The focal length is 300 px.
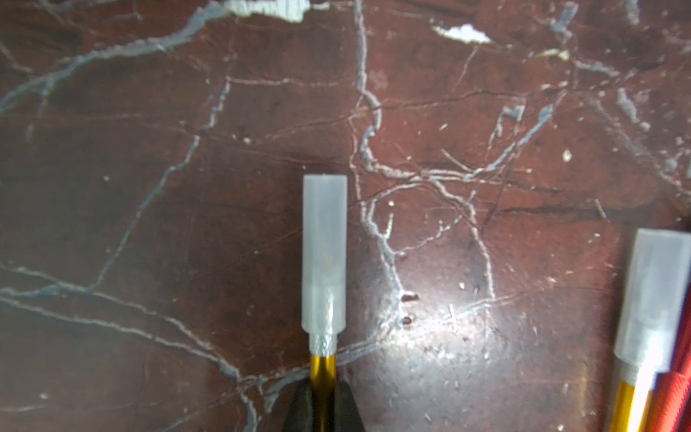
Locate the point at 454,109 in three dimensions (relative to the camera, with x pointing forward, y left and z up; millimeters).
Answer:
(93, -31, 29)

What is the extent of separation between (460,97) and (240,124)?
6.4 cm

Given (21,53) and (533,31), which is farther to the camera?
(533,31)

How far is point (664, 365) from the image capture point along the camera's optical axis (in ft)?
0.335

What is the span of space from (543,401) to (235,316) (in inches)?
4.28

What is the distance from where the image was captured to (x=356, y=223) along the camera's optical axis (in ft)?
0.301

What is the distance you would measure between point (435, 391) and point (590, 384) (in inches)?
2.21

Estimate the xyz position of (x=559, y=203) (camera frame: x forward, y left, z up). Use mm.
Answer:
(102, -67, 4)

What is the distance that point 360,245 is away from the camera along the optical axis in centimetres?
9.3

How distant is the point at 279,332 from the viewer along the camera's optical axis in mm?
92

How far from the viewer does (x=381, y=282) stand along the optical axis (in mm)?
95

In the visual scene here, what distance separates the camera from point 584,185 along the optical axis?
102 mm

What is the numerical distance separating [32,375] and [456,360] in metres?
0.130

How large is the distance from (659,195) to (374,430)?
11.7 centimetres

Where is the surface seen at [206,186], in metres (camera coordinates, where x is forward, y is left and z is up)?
(0.083, 0.039, 0.008)

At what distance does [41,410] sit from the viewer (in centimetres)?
8.2

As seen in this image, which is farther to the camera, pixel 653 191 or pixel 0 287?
pixel 653 191

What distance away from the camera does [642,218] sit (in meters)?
0.107

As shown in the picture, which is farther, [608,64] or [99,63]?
[608,64]

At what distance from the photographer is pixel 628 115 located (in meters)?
0.102

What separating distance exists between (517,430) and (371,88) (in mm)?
119
